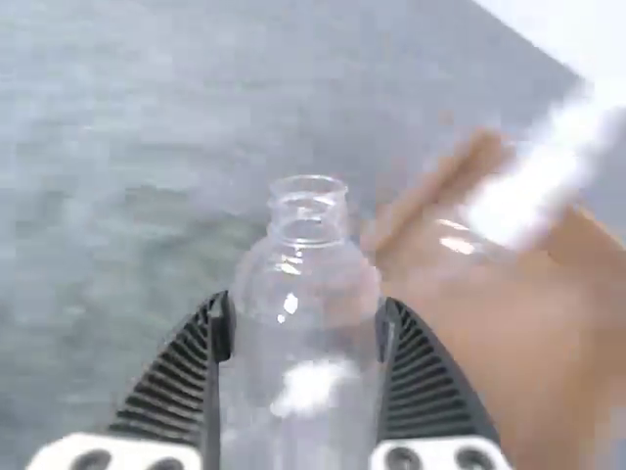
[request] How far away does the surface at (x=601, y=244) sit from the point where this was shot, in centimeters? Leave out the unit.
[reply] 31.4
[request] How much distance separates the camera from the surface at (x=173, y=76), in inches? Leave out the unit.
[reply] 12.7
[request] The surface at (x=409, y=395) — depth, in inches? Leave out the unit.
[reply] 3.6
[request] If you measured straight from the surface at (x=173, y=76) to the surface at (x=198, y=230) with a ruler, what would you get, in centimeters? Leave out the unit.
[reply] 12.6
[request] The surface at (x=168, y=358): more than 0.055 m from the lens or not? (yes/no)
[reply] Yes
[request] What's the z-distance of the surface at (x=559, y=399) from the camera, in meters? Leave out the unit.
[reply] 0.275
